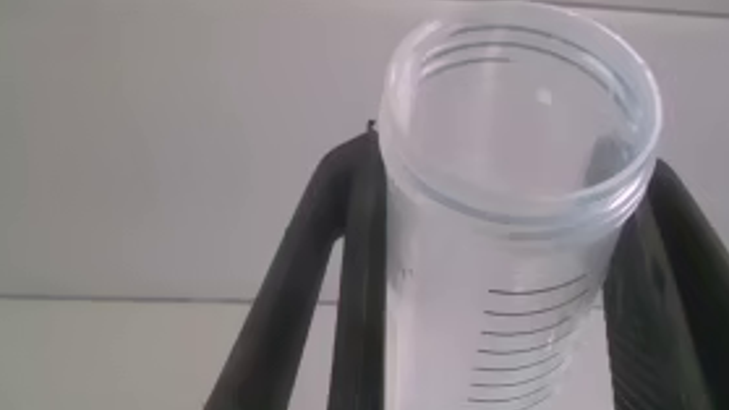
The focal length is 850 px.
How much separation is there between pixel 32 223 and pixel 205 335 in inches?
9.50

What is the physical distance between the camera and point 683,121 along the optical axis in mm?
1148

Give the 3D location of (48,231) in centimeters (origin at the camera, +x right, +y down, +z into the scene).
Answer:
(-36.2, 3.0, 100.4)

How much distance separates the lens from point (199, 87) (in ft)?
3.451

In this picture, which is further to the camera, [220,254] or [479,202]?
[220,254]

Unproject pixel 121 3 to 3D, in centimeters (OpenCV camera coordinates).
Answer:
(-29.5, -24.7, 106.0)

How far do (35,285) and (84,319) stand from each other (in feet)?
0.233

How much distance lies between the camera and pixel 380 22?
3.561ft

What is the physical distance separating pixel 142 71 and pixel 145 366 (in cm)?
35.9

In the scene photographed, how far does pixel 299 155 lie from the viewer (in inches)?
41.33

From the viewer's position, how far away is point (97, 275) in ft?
3.276

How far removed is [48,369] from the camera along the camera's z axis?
2.981 ft

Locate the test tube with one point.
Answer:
(521,249)

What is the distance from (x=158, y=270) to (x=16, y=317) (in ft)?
0.523

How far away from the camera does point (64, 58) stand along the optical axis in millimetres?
1043

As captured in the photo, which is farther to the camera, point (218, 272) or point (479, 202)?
point (218, 272)

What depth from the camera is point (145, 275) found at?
1004 millimetres
